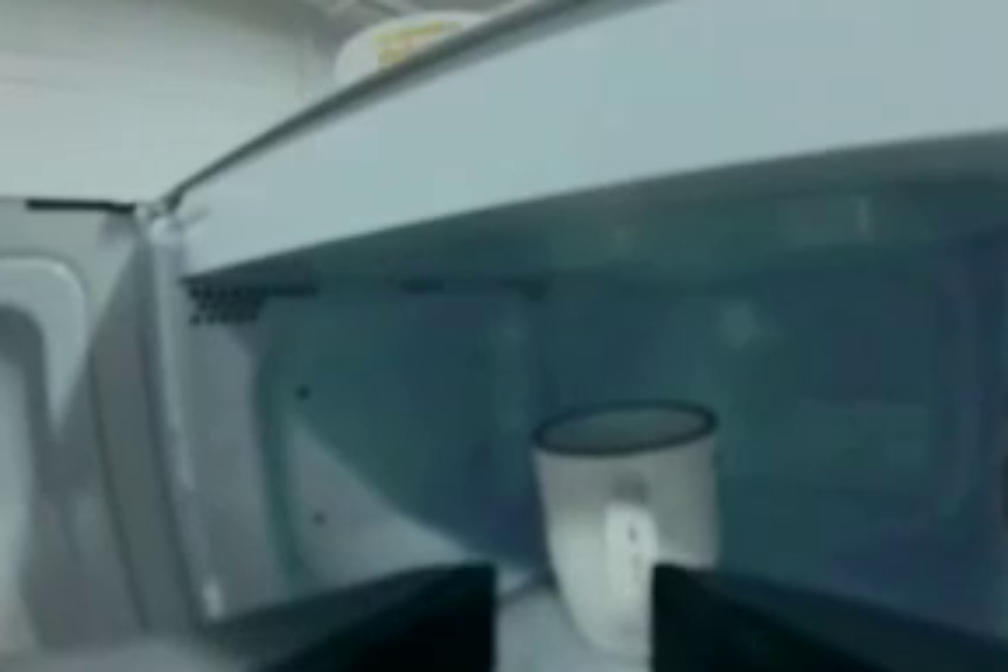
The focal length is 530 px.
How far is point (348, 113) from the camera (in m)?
0.112
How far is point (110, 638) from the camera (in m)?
0.144
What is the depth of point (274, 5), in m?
2.883
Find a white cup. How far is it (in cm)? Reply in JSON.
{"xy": [628, 474], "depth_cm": 17.3}
